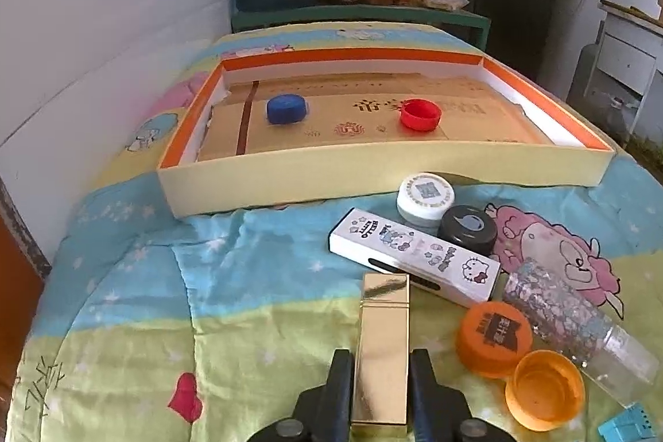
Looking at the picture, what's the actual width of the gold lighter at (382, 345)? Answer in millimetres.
18

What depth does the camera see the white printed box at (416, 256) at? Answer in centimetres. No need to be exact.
15

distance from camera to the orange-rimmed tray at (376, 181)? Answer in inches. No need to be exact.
8

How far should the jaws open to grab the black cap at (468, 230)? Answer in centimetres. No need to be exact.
3

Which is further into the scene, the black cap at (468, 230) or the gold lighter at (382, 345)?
black cap

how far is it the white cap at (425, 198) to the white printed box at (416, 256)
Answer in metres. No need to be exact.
0.04

